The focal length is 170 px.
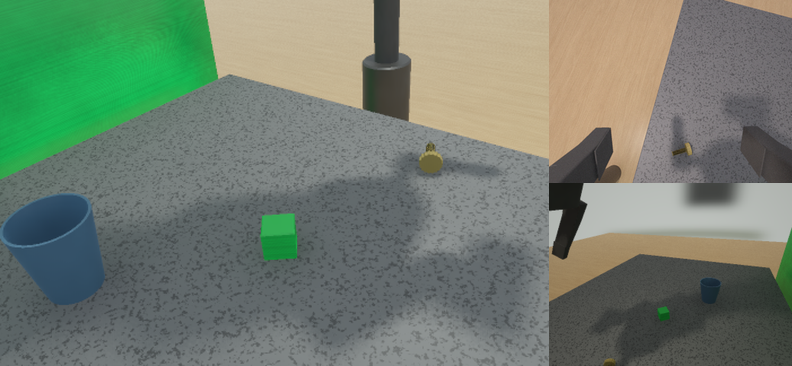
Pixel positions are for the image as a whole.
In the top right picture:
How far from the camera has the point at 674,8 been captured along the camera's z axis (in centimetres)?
126.0

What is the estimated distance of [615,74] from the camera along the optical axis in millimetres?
1085

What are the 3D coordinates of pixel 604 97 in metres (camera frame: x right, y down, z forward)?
(-0.417, 0.039, 1.040)

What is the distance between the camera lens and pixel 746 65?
0.485 m

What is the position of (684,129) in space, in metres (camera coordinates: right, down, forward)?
(0.034, 0.098, 0.423)

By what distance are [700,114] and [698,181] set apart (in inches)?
6.31

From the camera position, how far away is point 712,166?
1.328 feet

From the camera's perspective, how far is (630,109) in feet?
3.386

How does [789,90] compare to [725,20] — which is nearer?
[789,90]

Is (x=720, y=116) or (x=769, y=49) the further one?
(x=769, y=49)

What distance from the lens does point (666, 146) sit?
1.341 feet

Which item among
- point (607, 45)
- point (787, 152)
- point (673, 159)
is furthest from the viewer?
point (607, 45)

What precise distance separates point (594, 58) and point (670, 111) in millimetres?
884

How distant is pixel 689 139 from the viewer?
1.369ft

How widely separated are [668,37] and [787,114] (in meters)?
0.921

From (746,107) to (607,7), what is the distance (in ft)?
3.986

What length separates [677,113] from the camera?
1.420ft
